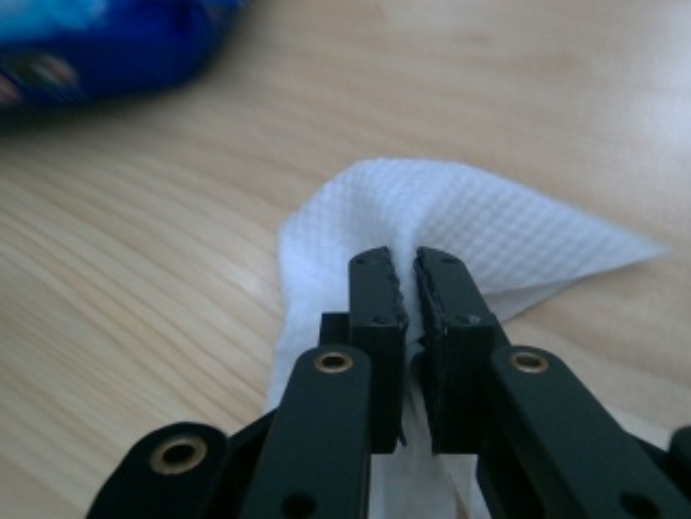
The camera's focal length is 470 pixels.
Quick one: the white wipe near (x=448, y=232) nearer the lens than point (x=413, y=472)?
no

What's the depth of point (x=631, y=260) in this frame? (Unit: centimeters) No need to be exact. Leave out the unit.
13

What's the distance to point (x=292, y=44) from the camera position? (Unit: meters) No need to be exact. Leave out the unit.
0.21

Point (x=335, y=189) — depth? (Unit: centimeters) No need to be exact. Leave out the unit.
15

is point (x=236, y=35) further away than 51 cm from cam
no

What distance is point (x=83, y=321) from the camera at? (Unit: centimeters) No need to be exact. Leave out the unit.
14

